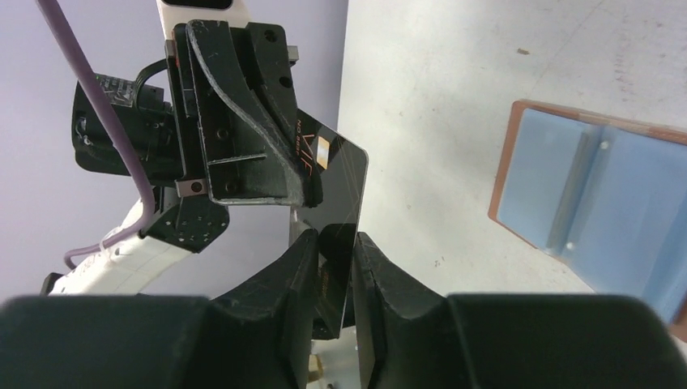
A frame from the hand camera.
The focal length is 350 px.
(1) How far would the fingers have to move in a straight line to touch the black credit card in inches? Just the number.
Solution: 1.3
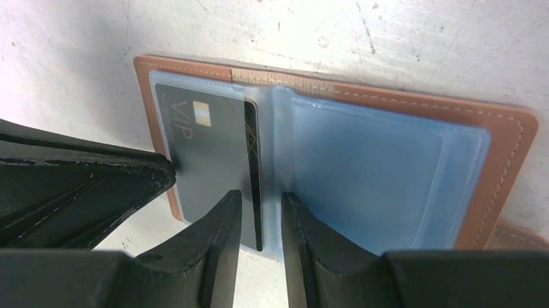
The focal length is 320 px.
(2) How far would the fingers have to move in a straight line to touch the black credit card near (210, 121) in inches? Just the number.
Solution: 1.6
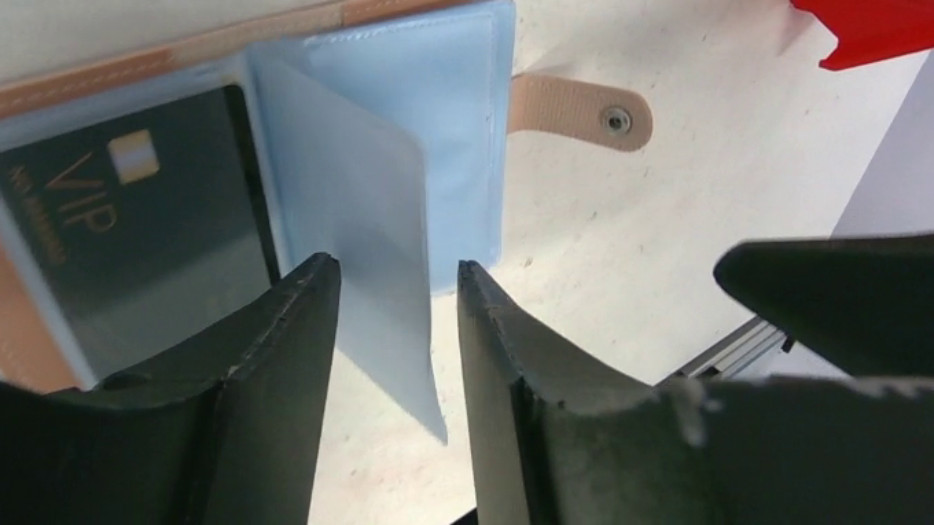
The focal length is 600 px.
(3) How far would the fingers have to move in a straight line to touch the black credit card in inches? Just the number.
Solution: 2.5
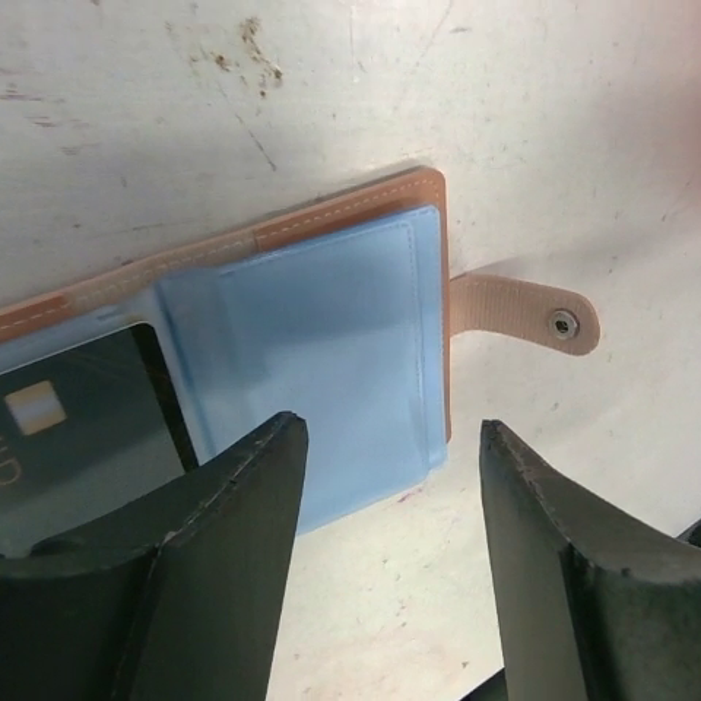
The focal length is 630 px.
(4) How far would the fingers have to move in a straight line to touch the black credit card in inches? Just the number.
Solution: 3.2
